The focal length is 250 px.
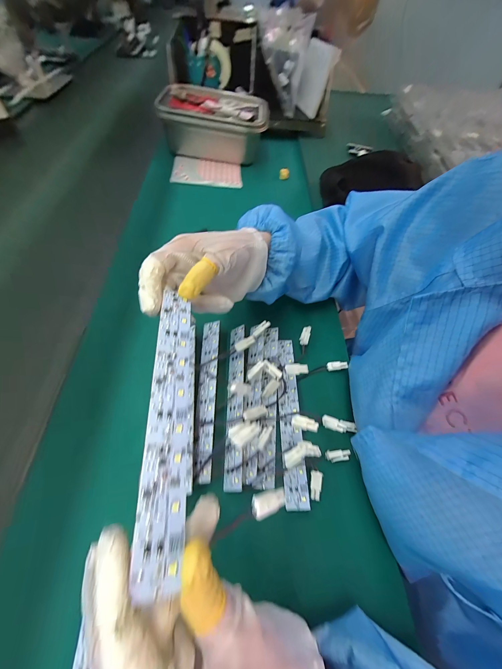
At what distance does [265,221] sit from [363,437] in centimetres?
24.9

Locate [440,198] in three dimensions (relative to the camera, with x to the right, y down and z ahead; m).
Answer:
(0.192, -0.139, 0.259)

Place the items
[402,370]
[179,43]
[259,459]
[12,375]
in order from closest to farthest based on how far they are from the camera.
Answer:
[402,370]
[259,459]
[12,375]
[179,43]

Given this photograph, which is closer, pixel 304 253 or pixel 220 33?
pixel 304 253

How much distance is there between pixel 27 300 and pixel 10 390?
0.517 ft

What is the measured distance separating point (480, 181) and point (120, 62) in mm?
1330

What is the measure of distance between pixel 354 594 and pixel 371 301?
0.302 meters

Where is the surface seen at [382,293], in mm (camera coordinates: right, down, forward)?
(164, -51, 317)

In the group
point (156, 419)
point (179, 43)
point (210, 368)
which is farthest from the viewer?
point (179, 43)

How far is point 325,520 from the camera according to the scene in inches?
10.67

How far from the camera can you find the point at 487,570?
0.503 ft

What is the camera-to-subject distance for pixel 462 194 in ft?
0.772

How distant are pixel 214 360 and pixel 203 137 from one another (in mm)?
532

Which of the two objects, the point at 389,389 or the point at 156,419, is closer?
the point at 156,419

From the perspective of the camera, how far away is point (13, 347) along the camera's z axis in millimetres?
417

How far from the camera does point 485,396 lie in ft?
0.584

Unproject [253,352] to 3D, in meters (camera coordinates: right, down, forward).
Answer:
(0.004, 0.024, 0.338)

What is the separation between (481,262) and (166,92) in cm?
69.1

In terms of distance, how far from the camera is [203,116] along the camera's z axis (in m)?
0.530

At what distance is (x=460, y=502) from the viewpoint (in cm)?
17.1

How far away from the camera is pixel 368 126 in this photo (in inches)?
29.19

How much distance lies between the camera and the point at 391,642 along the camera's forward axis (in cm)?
18.8

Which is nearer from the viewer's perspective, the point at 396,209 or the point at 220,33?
the point at 396,209
